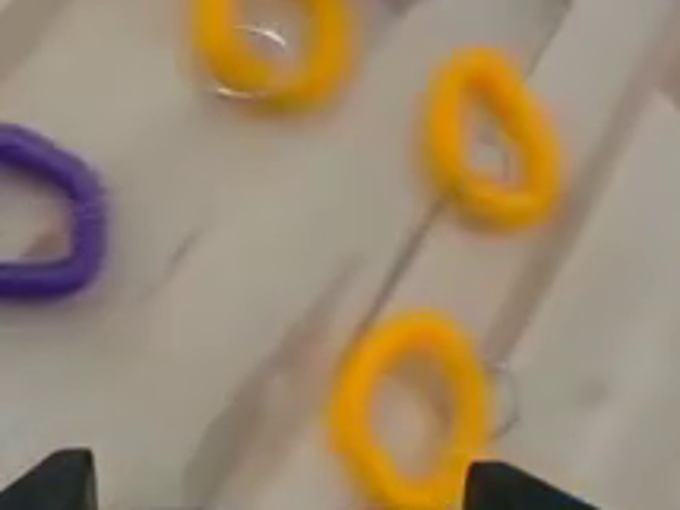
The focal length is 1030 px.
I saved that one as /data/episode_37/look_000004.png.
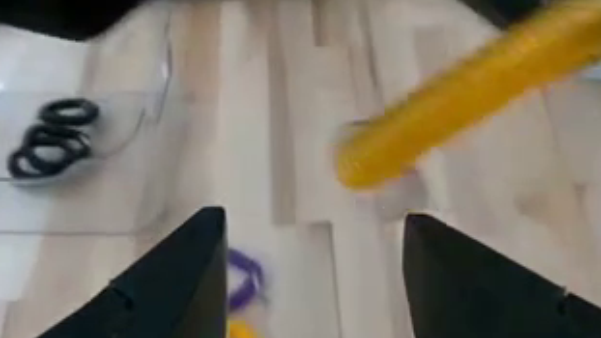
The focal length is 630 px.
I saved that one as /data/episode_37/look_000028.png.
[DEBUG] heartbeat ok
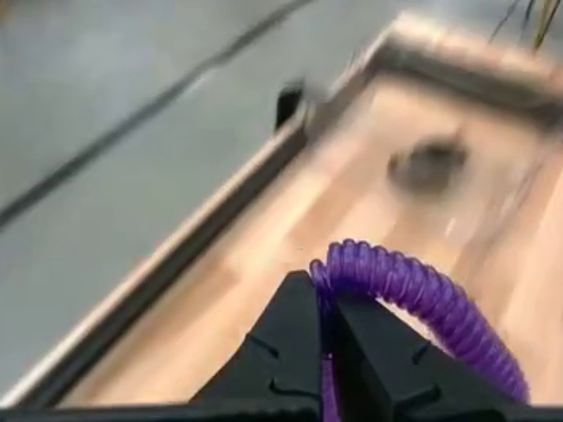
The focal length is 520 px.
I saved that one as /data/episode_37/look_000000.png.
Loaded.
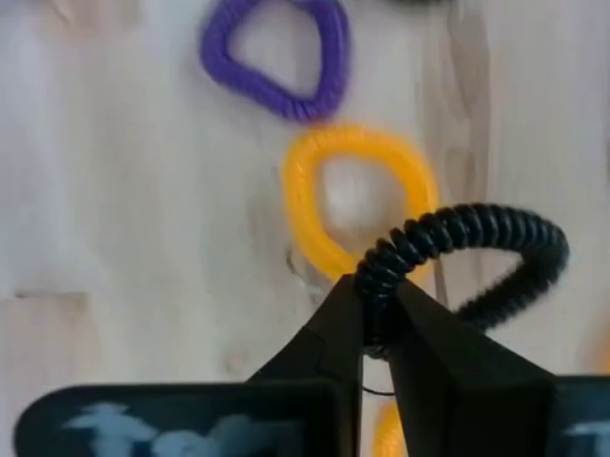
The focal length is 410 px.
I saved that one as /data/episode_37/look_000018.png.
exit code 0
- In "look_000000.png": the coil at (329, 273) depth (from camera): 9.9 cm
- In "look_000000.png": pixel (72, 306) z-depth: 148.6 cm
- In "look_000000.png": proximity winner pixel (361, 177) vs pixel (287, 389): pixel (287, 389)
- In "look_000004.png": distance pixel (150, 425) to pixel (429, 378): 8.8 cm
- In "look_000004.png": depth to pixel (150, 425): 25.3 cm
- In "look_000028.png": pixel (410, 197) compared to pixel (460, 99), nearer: pixel (460, 99)
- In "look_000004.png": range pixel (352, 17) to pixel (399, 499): 14.3 cm
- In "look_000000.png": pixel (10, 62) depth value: 238.4 cm
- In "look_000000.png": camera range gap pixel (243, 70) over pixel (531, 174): 171.8 cm
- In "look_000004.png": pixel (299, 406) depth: 27.8 cm
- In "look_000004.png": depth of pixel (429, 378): 30.2 cm
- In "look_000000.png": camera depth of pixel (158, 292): 48.8 cm
